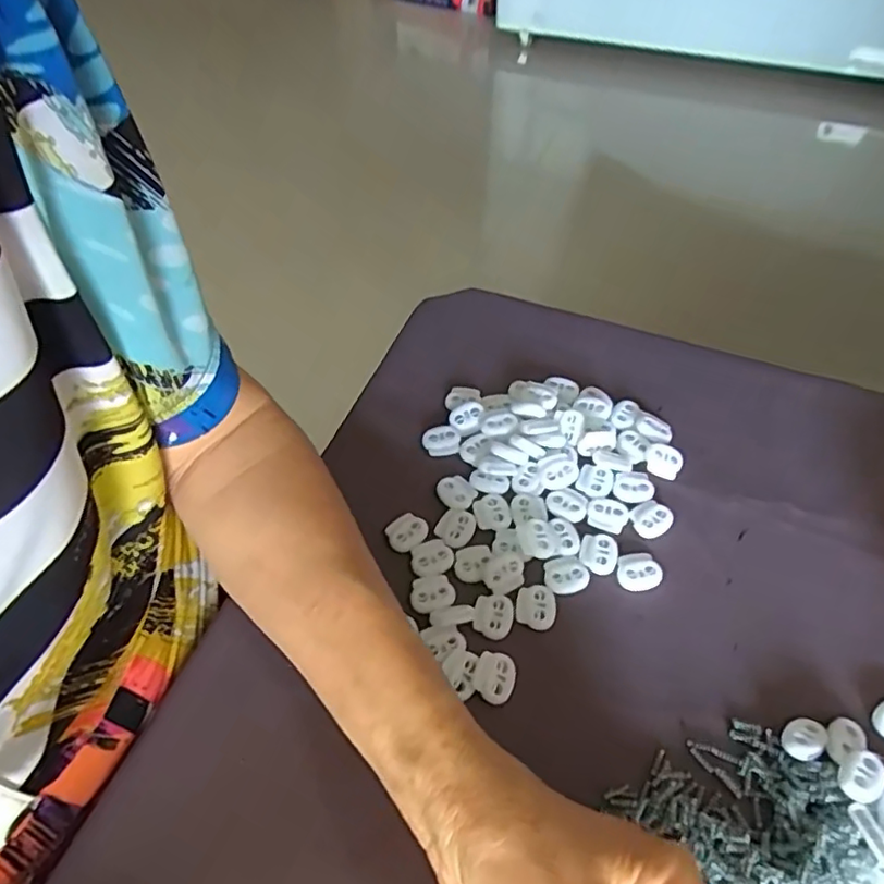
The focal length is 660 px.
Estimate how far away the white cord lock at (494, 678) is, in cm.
30.0
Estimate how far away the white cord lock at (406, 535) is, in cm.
34.7
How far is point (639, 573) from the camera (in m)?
0.331
